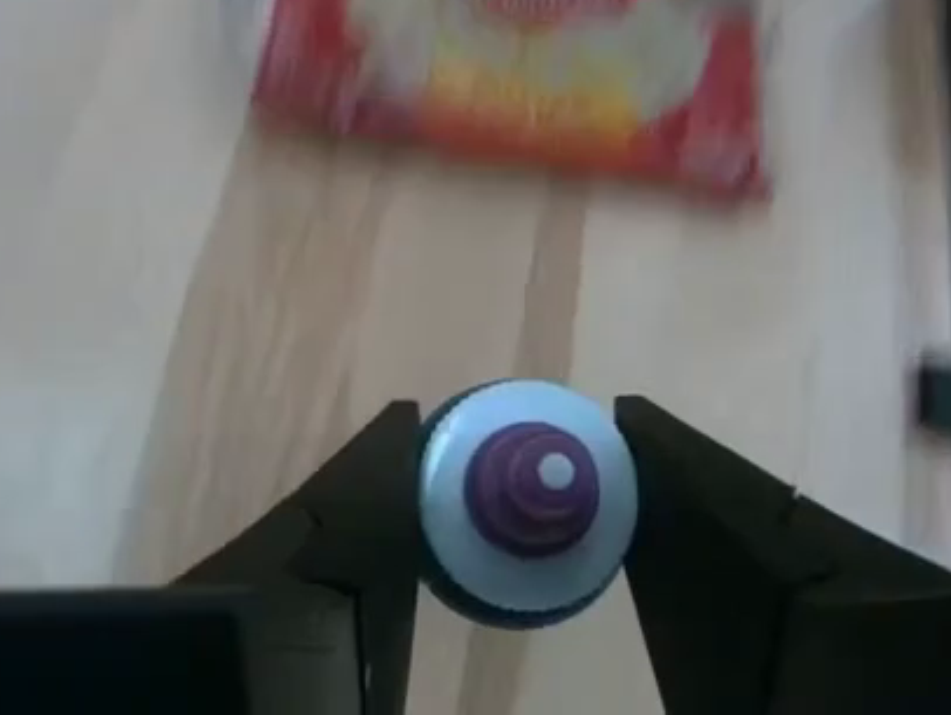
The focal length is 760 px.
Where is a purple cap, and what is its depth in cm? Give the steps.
Pixel: (530, 472)
Edge pixels: (464, 489), (598, 489)
Size in pixels = 598 - 464 = 134 px
Actual size ≈ 1.5 cm
Distance from the camera = focal length * actual size / size in pixels = 760 * 1.5 / 134 = 8.5 cm
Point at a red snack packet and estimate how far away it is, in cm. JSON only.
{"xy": [493, 24], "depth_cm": 23.6}
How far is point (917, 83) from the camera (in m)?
0.287
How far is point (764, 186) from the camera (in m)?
0.253
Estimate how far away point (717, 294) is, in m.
0.239
